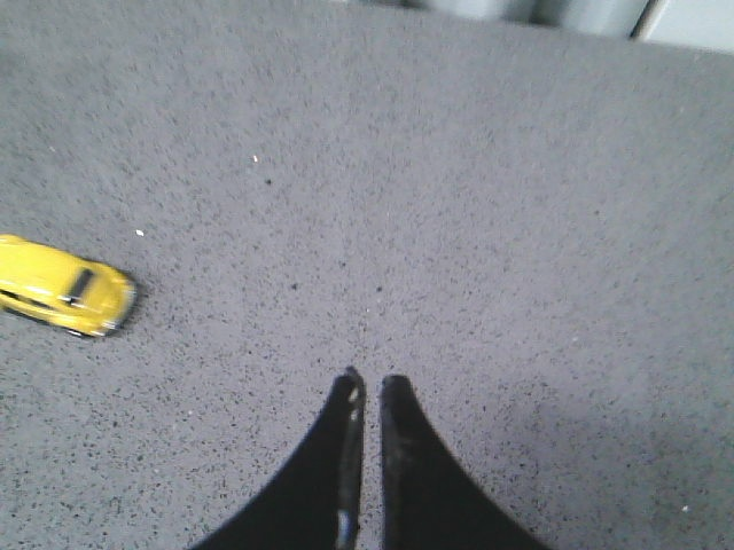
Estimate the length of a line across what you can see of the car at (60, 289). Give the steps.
Actual size ≈ 4.5 cm
Opposite edges: (49, 323), (72, 254)
Size in the image = √((72 - 49)² + (323 - 254)²) = 73 px
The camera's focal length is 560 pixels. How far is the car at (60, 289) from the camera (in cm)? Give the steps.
Depth = focal length × actual size / size in the image = 560 × 4.5 / 73 = 34.5 cm
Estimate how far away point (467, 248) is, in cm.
41.5
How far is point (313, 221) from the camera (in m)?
0.421
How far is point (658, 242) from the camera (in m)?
0.422
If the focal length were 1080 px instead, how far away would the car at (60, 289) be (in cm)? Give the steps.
Depth = focal length × actual size / size in the image = 1080 × 4.5 / 73 = 66.6 cm
